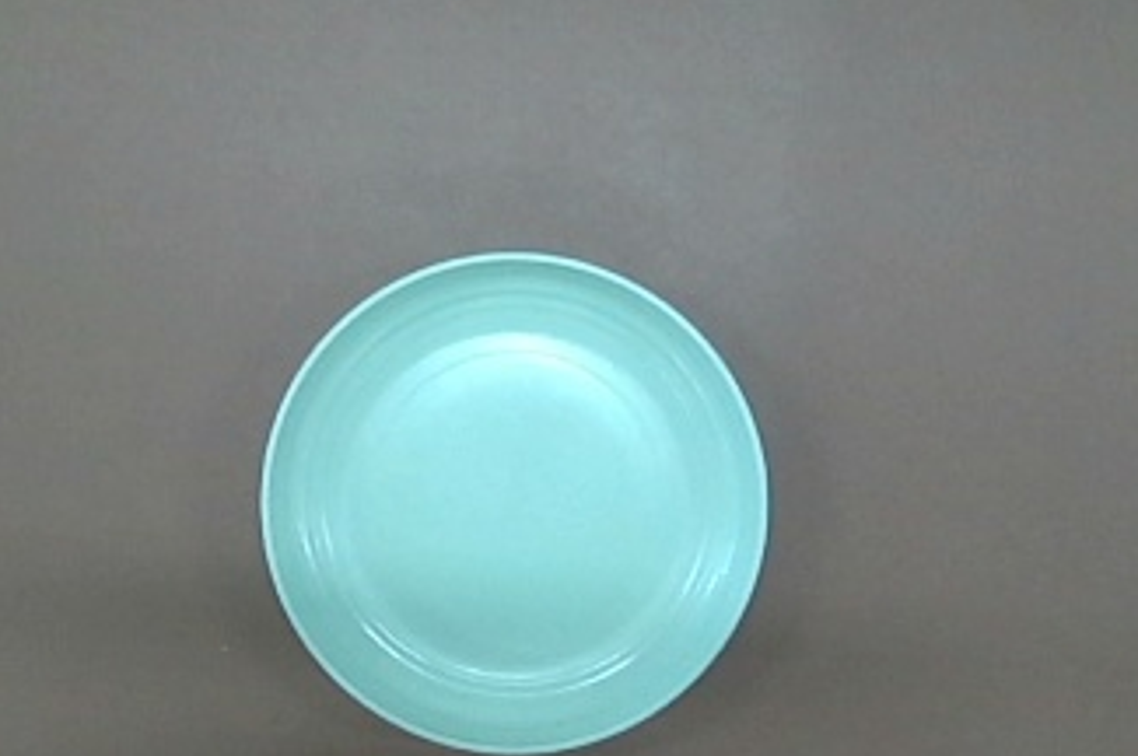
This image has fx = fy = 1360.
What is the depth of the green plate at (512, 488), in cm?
53.5
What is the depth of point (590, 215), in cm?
54.7
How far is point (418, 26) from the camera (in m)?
0.54
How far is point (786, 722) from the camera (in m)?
0.56
